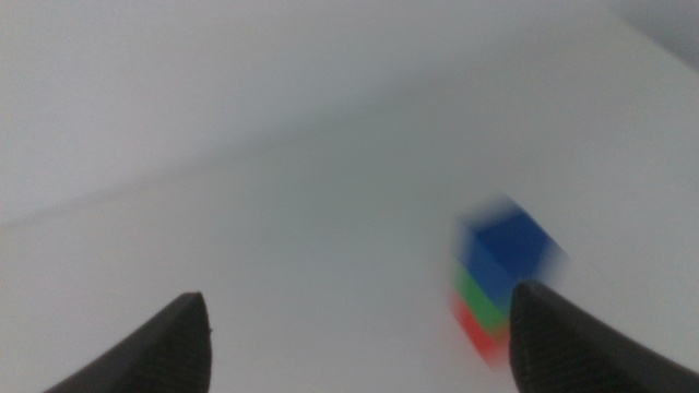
camera to the point at (321, 75) distance pls roughly 66.7 cm
Can you see whether the point at (482, 38) or the point at (371, 369) is farther from the camera? the point at (482, 38)
From where this photo was taken, how far away is the point at (496, 25)? roughly 74.7 cm
Which of the point at (367, 91) or the point at (600, 316) is the shorter distance from the camera? the point at (600, 316)
In this picture, how far from the camera is the point at (696, 190)? roughly 58.1 cm
How far is the point at (367, 91) located from the point at (696, 190)? roughly 43.1 cm
